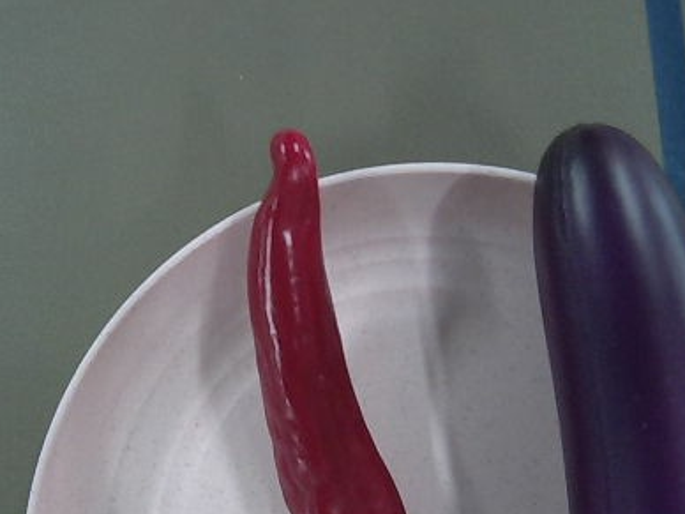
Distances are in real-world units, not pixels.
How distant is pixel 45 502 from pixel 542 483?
13.7 cm

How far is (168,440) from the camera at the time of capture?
23.4 cm

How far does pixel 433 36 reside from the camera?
266mm

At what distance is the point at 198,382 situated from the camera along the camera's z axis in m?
0.237

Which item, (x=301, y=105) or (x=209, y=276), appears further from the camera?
(x=301, y=105)

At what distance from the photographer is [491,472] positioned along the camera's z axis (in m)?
0.229

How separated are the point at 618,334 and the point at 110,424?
13.6 centimetres

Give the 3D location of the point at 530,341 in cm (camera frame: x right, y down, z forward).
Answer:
(5.3, 2.4, 23.6)

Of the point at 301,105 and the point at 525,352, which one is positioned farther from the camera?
the point at 301,105

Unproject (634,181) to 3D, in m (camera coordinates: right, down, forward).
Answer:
(0.066, -0.017, 0.193)

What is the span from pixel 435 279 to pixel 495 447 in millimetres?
50

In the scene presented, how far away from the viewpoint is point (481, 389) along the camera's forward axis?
0.235 m

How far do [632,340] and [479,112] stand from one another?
100 millimetres

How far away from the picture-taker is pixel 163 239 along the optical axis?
10.34 inches

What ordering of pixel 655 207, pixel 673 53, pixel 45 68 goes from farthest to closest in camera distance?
1. pixel 45 68
2. pixel 673 53
3. pixel 655 207

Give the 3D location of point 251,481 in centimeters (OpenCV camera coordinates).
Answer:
(-2.6, 6.5, 23.5)

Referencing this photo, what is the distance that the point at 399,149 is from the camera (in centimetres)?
25.9

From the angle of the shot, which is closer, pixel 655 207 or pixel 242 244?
pixel 655 207

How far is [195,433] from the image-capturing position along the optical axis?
9.28 inches

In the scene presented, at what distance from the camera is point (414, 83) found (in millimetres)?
264

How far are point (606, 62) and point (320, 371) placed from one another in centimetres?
13.0

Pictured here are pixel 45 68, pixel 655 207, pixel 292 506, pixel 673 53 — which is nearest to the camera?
pixel 655 207

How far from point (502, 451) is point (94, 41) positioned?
0.614ft
